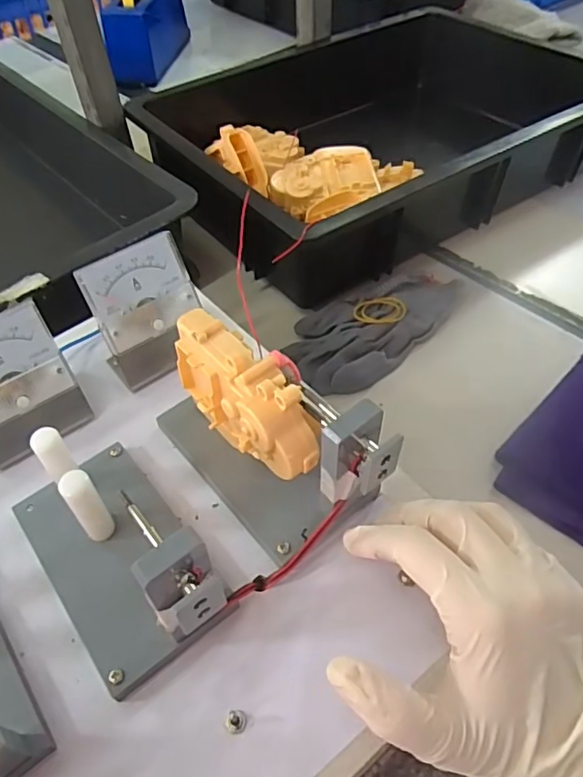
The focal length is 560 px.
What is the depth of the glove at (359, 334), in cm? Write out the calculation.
Endpoints: (298, 369), (459, 288)
Physical size ~ 15.1 cm
Apparent size = sqrt((459 - 298)**2 + (369 - 288)**2) = 180 px
Depth = focal length * physical size / apparent size = 560 * 15.1 / 180 = 47.0 cm
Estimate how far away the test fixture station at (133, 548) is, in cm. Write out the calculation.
Endpoints: (39, 430), (164, 666)
Physical size ~ 12.3 cm
Apparent size = sqrt((164 - 39)**2 + (666 - 430)**2) = 267 px
Depth = focal length * physical size / apparent size = 560 * 12.3 / 267 = 25.8 cm
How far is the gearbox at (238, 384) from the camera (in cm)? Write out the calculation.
Endpoints: (175, 346), (318, 441)
Physical size ~ 8.6 cm
Apparent size = sqrt((318 - 175)**2 + (441 - 346)**2) = 172 px
Depth = focal length * physical size / apparent size = 560 * 8.6 / 172 = 28.0 cm
